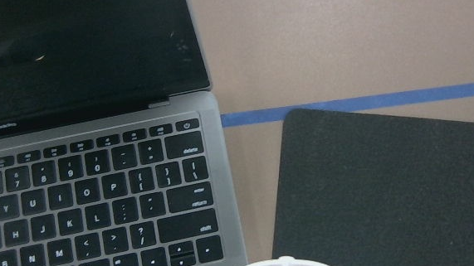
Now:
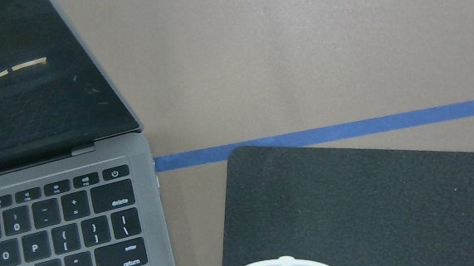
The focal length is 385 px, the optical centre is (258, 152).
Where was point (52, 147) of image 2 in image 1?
[133, 99]
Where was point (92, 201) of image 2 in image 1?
[166, 149]
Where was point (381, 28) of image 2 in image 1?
[421, 14]
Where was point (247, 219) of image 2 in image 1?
[300, 171]
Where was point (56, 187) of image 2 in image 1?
[133, 135]
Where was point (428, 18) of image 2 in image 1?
[462, 8]
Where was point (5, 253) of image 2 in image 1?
[86, 191]
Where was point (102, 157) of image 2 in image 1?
[176, 111]
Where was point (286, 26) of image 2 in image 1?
[339, 7]
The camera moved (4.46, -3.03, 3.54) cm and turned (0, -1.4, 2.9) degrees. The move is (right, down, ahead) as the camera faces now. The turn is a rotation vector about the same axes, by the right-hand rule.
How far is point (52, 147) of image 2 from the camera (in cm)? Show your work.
Match in image 1: (133, 99)
Lens distortion: small
Corrected for the turn = (133, 99) rotated by (0, 1.4, -2.9) degrees = (141, 106)
Parallax in x = 141 - 52 = 89 px
Pixels from centre = 141 - 258 = -117 px
Depth = (focal length * move right - pixels from centre * move ahead) / parallax = (385 * 4.46 - (-117) * 3.54) / 89 = (1717.1 - (-414.18)) / 89 = 2131.28 / 89 = 23.9 cm
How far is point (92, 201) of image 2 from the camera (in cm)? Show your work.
Match in image 1: (166, 149)
Lens distortion: small
Corrected for the turn = (166, 149) rotated by (0, 1.4, -2.9) degrees = (176, 153)
Parallax in x = 176 - 92 = 84 px
Pixels from centre = 176 - 258 = -82 px
Depth = (focal length * move right - pixels from centre * move ahead) / parallax = (385 * 4.46 - (-82) * 3.54) / 84 = (1717.1 - (-290.28)) / 84 = 2007.38 / 84 = 23.9 cm
